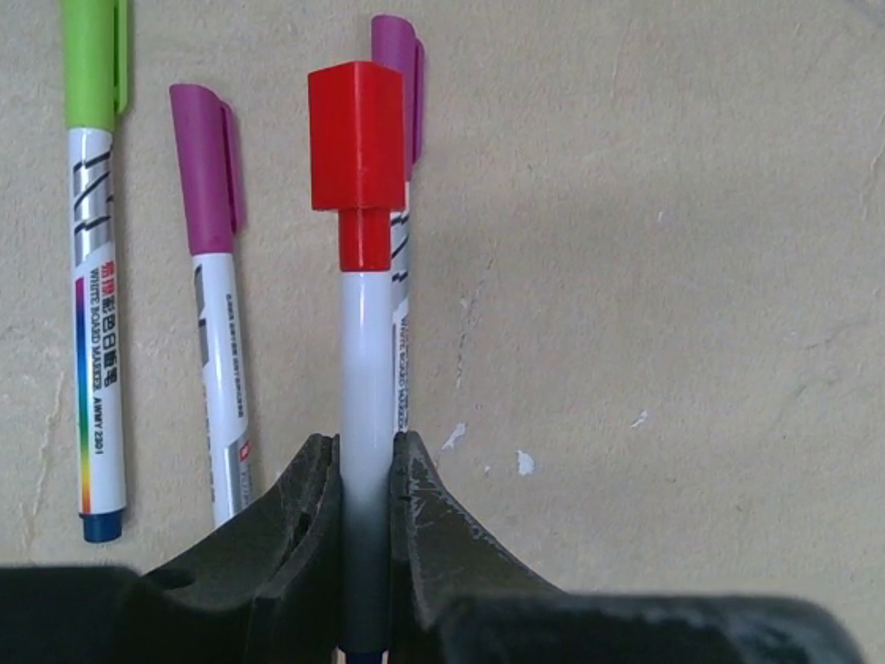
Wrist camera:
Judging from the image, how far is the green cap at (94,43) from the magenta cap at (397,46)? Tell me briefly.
Straight line: 7.4 cm.
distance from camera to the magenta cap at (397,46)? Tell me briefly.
17.4 cm, roughly.
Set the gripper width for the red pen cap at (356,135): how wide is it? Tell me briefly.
1.5 cm wide.
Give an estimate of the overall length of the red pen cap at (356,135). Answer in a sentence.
I make the red pen cap at (356,135) about 3.3 cm.
